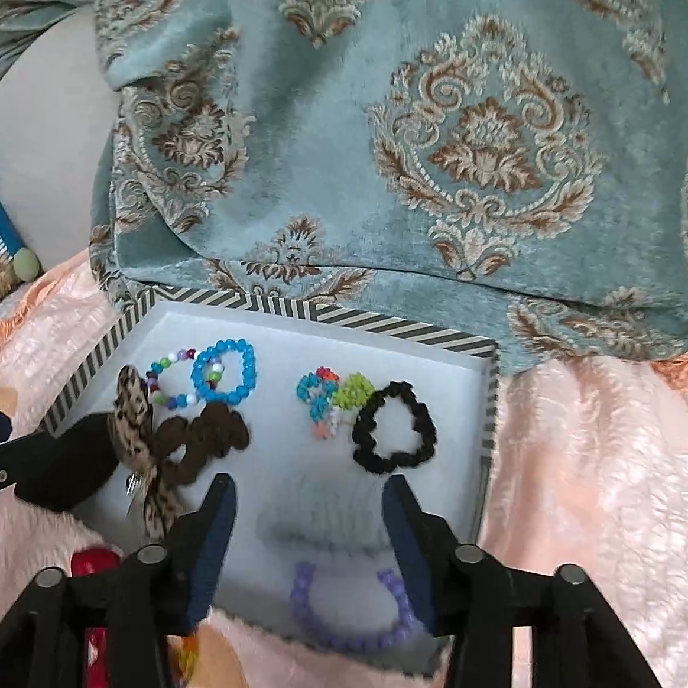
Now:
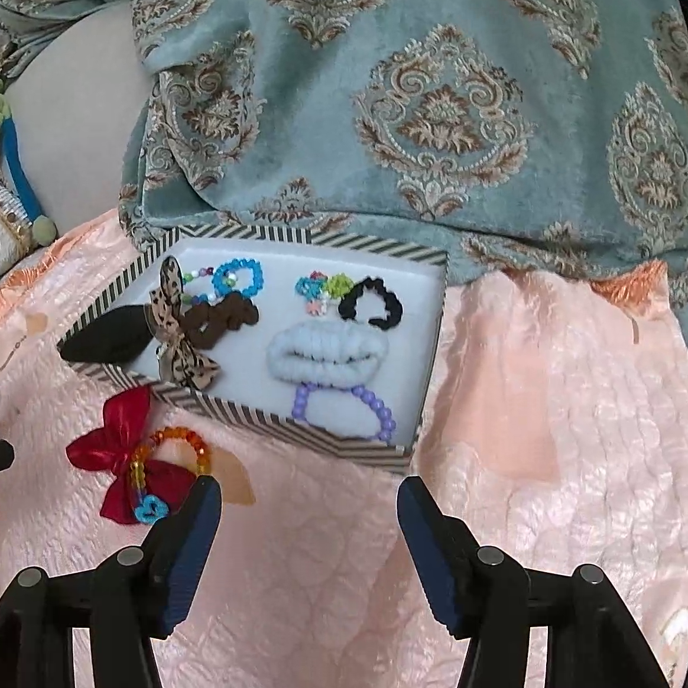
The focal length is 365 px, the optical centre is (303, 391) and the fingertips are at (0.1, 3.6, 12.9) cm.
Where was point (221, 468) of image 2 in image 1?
[210, 655]
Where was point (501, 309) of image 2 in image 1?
[560, 431]
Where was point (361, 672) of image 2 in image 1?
out of view
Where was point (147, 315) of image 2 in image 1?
[112, 434]
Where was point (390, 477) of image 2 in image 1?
[404, 677]
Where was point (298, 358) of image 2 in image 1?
[297, 544]
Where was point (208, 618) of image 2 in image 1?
out of view
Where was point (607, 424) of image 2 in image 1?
[655, 568]
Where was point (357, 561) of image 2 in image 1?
out of view
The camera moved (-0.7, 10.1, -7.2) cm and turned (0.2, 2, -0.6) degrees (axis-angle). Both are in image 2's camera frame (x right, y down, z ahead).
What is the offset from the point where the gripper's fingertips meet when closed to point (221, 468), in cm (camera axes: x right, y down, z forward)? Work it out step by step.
Match in image 1: (210, 655)
Lens distortion: too large to triangulate
Depth by eye ~ 23.5 cm
Right of the camera ~ -5.5 cm
Down from the camera ~ 5.1 cm
Offset = (right, down, depth) - fingertips = (-5.5, 5.1, 23.5) - (0.1, 3.6, 12.9) = (-5.6, 1.5, 10.6) cm
Would closing now pinch that exact spot? no
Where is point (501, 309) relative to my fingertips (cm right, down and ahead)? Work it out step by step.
Match in image 1: (560, 431)
Lens distortion: too large to triangulate
Depth by eye ~ 27.8 cm
Right of the camera ~ 17.2 cm
Down from the camera ~ -7.2 cm
Offset = (right, down, depth) - fingertips = (17.2, -7.2, 27.8) - (0.1, 3.6, 12.9) = (17.1, -10.8, 14.9) cm
Would closing now pinch that exact spot? no
